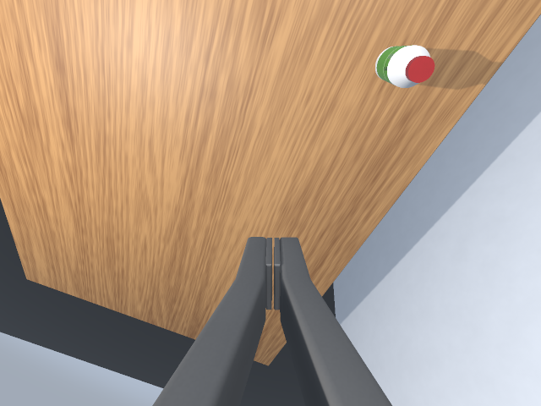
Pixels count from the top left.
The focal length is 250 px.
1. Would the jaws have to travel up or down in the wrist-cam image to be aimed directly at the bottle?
Should be up.
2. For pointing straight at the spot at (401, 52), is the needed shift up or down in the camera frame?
Up, as the camera sees it.
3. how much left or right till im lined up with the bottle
Probably 6.9 inches right.
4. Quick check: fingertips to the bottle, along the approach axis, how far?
11.3 inches from the fingertips.
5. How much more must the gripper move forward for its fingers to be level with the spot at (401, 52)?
About 12.0 inches.
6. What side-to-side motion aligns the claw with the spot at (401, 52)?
Estimate: 6.9 inches right.
